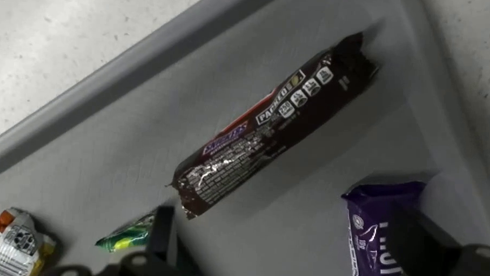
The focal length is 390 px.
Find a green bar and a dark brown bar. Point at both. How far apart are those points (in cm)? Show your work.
Green bar: pixel (128, 234), depth ≈ 26.6 cm
Dark brown bar: pixel (268, 125), depth ≈ 21.4 cm
Gap across the image ≈ 10.9 cm
Depth gap = 26.6 - 21.4 = 5.2 cm
Straight-line distance = √(gap across the image² + depth gap²) = √(10.9² + 5.2²) = 12.1 cm
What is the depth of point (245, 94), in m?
0.24
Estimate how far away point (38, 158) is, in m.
0.27
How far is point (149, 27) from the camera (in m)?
0.23
